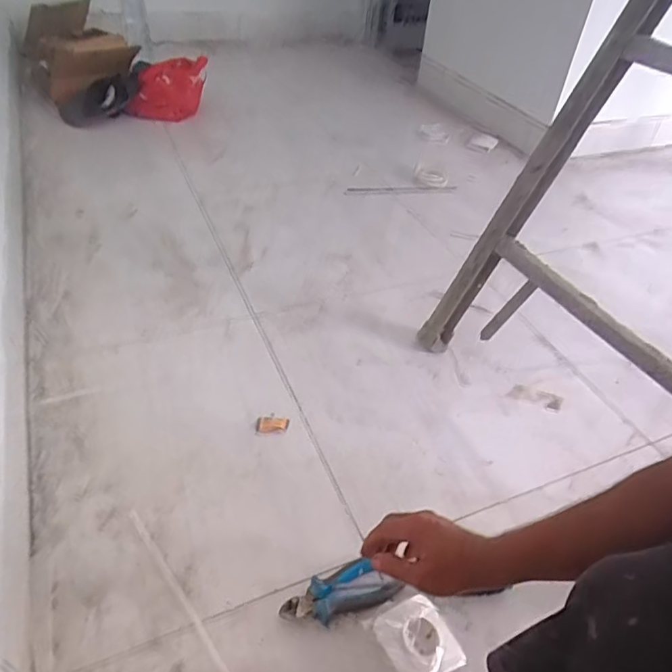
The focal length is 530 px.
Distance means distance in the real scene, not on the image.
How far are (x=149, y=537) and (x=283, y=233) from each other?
77.0cm

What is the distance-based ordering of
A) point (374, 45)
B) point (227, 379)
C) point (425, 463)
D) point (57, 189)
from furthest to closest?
point (374, 45)
point (57, 189)
point (227, 379)
point (425, 463)

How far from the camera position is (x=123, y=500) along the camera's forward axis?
71.5 centimetres

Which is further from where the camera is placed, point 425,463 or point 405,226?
point 405,226

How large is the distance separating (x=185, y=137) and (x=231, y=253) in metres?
0.72

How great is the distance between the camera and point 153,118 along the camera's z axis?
1.74m

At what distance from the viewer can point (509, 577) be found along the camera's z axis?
500 millimetres

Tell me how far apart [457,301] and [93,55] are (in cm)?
140.2

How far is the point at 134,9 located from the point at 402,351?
190.9cm

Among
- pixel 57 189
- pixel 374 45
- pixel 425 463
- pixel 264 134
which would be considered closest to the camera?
pixel 425 463

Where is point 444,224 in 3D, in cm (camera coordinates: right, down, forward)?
(27.8, -28.5, 135.9)

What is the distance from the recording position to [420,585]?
1.725 feet

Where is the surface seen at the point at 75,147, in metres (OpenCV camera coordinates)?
(-0.798, -0.577, 1.625)

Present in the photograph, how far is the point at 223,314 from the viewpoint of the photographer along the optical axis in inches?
40.32

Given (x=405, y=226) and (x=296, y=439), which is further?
(x=405, y=226)

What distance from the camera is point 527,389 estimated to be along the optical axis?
93.6cm

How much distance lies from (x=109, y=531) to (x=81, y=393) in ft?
0.80

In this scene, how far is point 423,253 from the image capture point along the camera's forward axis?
1286 mm

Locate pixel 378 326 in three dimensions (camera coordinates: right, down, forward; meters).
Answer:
(0.082, -0.019, 1.026)

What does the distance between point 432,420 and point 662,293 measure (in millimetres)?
769

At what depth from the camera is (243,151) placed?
166.4cm

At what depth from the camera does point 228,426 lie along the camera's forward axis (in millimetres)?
822
